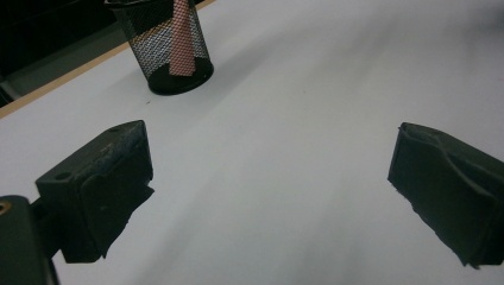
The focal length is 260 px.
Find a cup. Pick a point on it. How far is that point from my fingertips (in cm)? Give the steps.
Where the fingertips would meet: at (275, 147), depth ~ 11.2 cm
Cup: at (167, 48), depth ~ 26.8 cm
Ahead = object depth - fingertip depth = 26.8 - 11.2 = 15.6 cm
Right of the fingertips ~ -9.8 cm
Down from the fingertips ~ -10.0 cm
Total distance = sqrt(ahead**2 + right**2 + down**2) = sqrt(15.6**2 + (-9.8)**2 + (-10.0)**2) = 21.0 cm
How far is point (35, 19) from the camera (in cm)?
135.4
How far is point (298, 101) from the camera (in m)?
0.248
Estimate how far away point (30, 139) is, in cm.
28.1
